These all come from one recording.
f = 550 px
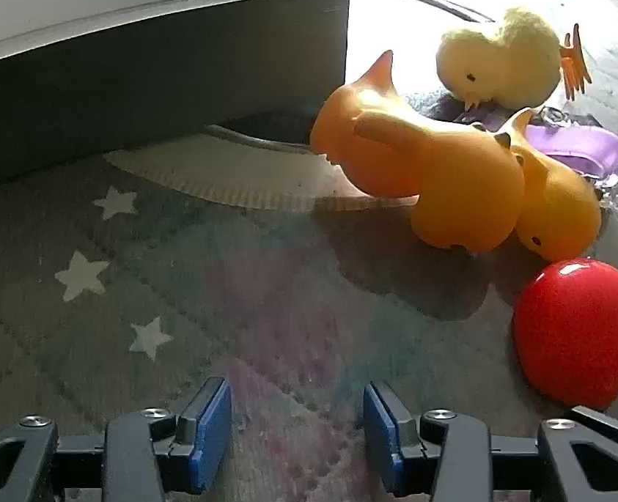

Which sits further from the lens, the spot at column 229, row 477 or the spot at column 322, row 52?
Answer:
The spot at column 322, row 52, I'd say.
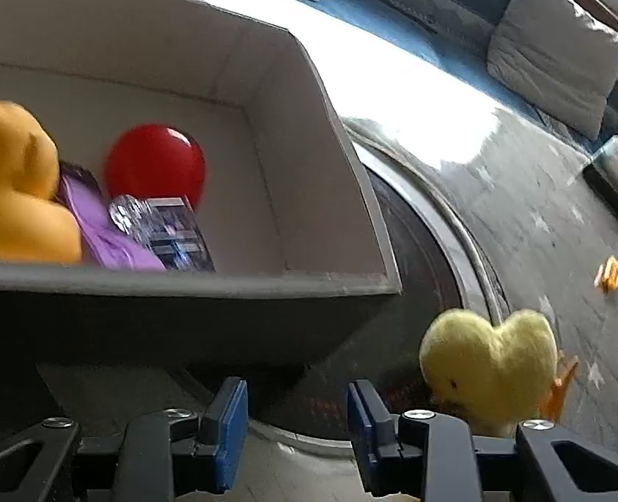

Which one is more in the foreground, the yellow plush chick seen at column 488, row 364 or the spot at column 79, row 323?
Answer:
The nearer one is the spot at column 79, row 323.
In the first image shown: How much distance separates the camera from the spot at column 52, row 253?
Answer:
20.8 centimeters, roughly.
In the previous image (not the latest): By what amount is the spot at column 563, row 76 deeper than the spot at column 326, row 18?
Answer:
Around 4.9 centimeters deeper.
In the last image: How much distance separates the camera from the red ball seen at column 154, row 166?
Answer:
Close to 24.4 centimeters.
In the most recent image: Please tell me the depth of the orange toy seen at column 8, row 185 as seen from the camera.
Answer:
It's roughly 17.9 centimeters from the lens.
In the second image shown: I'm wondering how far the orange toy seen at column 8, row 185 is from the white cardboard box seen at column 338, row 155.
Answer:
15.2 centimeters
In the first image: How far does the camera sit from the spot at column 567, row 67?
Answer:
Somewhere near 28.7 centimeters.
